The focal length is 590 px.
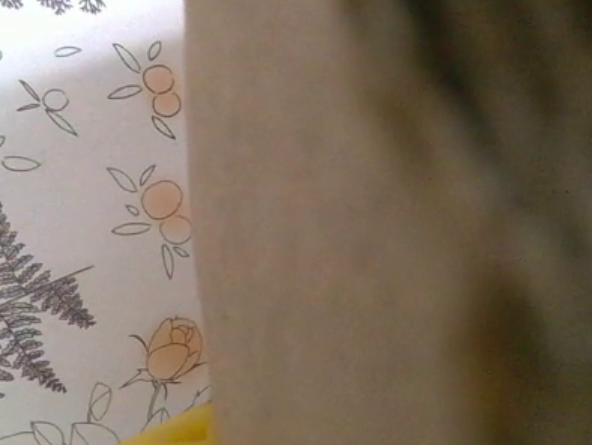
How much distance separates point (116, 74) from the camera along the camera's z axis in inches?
6.70

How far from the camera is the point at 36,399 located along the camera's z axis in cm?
15.2

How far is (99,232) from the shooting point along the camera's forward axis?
0.164 m

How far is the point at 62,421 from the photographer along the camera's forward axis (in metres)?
0.155

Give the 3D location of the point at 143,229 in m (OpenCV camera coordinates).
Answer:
(-0.045, 0.002, 0.170)

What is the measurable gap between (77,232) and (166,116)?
0.044 metres

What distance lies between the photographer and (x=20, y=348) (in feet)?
0.497

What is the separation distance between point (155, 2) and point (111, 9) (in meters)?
0.014

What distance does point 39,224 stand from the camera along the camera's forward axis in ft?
0.514

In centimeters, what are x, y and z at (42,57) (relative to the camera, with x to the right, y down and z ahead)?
(-7.3, -4.7, 16.1)

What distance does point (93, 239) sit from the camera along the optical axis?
0.163 meters

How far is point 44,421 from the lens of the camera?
15.3 cm

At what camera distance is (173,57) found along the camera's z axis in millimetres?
179

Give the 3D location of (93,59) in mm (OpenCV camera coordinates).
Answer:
(-60, -48, 167)

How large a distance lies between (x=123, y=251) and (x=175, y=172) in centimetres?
2.9
